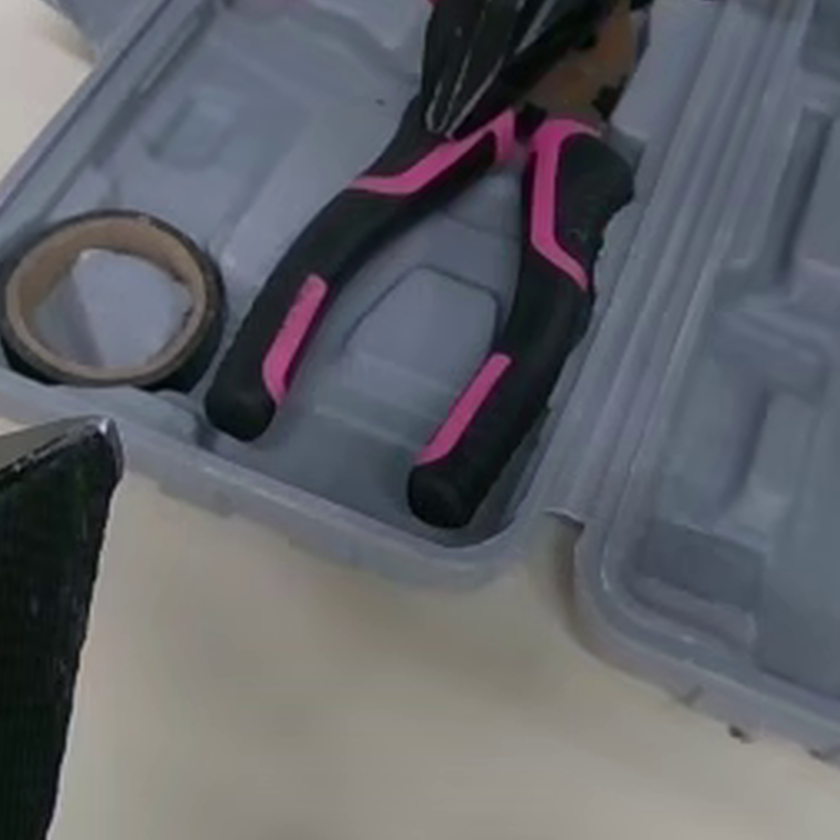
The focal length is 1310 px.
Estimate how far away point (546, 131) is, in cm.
27.5
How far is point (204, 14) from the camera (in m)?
0.30
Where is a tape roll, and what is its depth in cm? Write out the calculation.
Pixel: (134, 234)
Edge pixels: (2, 295), (224, 305)
Span in the image = √((224 − 2)² + (305 − 295)²) = 222 px
True span ≈ 4.2 cm
Depth = focal length × true span / span in the image = 1310 × 4.2 / 222 = 24.8 cm
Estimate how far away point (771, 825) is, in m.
0.21
